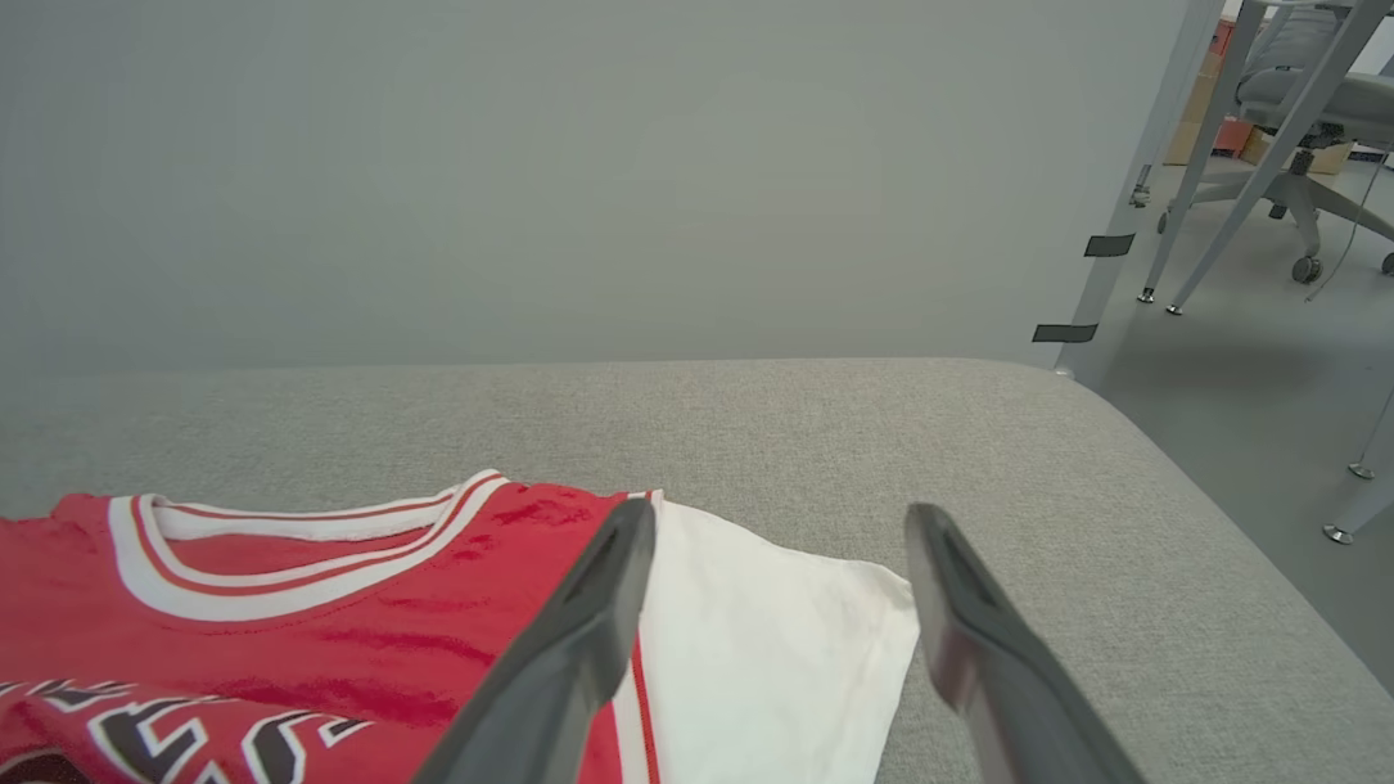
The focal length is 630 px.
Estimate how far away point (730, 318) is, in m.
0.623
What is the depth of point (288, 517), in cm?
27.3
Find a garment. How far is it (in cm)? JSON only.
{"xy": [212, 663], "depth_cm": 21.4}
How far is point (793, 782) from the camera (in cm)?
19.7
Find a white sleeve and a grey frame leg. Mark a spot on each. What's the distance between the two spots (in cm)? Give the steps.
White sleeve: pixel (777, 627), depth ≈ 24.0 cm
Grey frame leg: pixel (1349, 36), depth ≈ 101.5 cm
Offset in the image plane ≈ 128.8 cm
Depth offset = 101.5 − 24.0 = 77.5 cm
Straight-line distance = √(offset in the image plane² + depth offset²) = √(128.8² + 77.5²) = 150.3 cm
